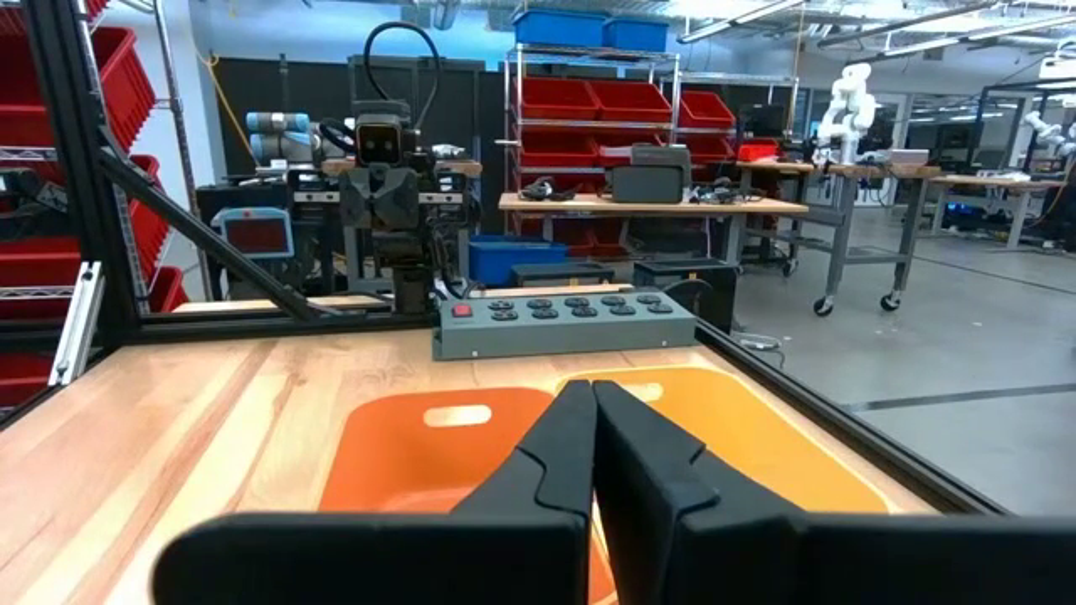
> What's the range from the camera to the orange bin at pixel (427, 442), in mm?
About 379mm
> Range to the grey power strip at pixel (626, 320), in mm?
About 663mm
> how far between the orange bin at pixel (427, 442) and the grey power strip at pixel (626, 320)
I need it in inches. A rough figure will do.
About 14in
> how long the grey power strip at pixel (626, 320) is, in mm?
About 315mm
